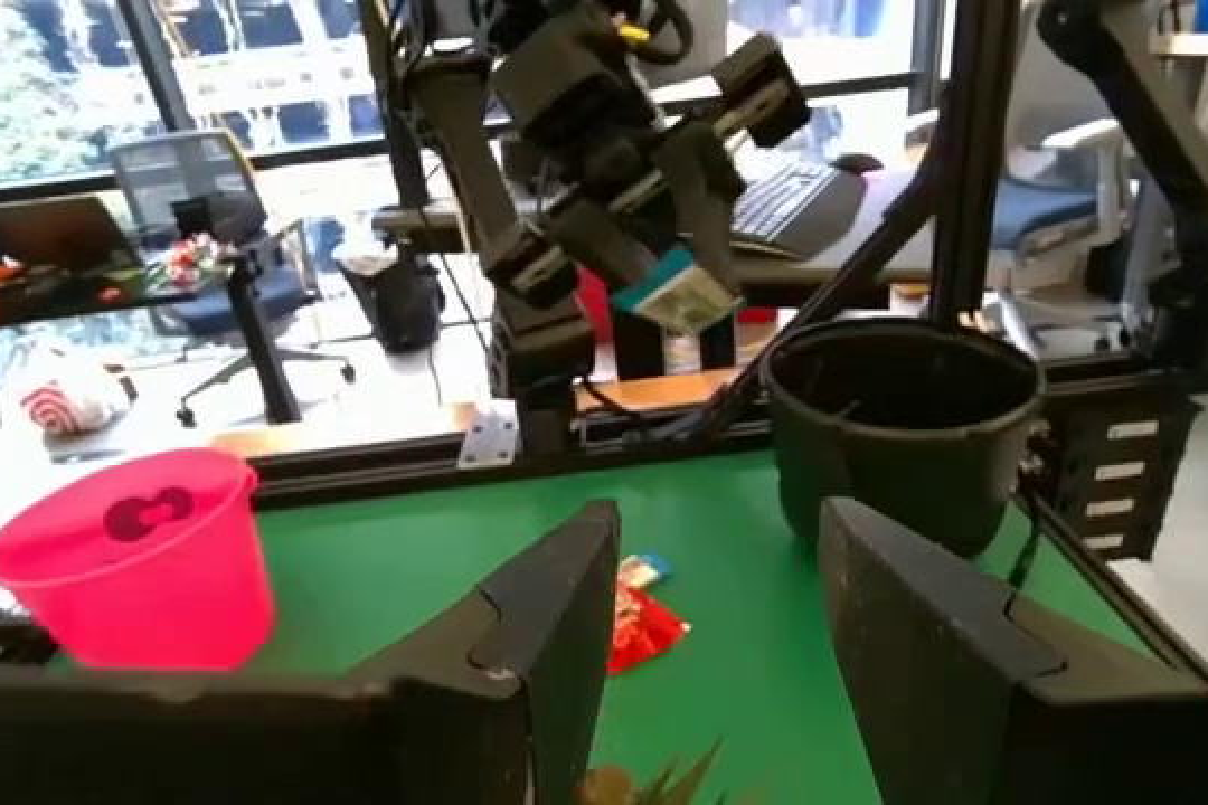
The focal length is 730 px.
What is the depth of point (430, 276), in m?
3.112
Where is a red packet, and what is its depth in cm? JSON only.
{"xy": [649, 629], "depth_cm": 46.9}
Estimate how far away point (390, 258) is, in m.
3.028
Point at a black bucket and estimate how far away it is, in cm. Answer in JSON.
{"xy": [902, 394], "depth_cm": 56.1}
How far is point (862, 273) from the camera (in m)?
0.592
